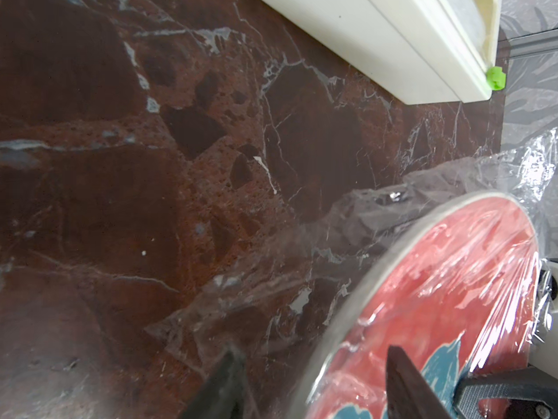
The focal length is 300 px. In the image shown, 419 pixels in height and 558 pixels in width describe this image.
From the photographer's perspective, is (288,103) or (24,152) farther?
(288,103)

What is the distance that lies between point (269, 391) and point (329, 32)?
22.1 cm

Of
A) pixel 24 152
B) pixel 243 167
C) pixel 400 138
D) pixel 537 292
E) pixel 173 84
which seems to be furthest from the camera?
pixel 400 138

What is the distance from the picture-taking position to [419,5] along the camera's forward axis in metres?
0.136

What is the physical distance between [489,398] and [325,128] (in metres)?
0.195

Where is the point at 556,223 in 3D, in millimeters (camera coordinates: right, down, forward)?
(588, 28, 562)

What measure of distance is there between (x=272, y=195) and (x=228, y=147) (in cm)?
4.1

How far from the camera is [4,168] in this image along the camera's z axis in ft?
0.370

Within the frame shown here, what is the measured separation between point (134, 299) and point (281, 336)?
10.1cm

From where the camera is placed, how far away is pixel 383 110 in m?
0.261

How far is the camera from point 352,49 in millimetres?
194

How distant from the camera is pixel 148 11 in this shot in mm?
133

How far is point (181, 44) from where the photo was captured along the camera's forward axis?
0.143m

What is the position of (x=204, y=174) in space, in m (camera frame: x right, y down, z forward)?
(-0.037, -0.017, 0.158)

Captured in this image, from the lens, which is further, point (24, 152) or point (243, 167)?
point (243, 167)

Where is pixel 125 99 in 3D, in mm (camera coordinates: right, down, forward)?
(-63, -44, 132)

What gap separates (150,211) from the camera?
0.473 ft

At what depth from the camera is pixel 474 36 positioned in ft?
0.651

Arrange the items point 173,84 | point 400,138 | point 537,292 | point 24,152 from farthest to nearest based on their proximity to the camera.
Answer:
point 400,138, point 537,292, point 173,84, point 24,152

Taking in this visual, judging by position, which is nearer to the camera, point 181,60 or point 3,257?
point 3,257

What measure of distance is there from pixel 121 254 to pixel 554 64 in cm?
83.3

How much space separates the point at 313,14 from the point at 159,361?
189mm

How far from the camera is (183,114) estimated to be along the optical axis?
14.8cm
